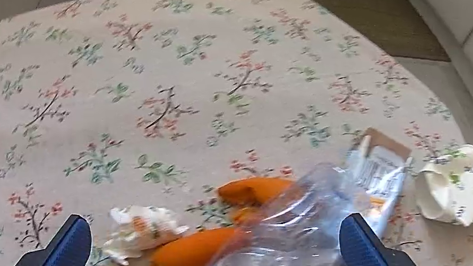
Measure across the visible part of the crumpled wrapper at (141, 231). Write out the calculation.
Real size ≈ 3.5 cm
Opposite edges: (129, 207), (151, 249)
Apparent size = √((151 − 129)² + (249 − 207)²) = 47 px
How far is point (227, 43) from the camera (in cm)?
35.5
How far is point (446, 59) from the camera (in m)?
0.831
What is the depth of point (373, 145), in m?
0.272
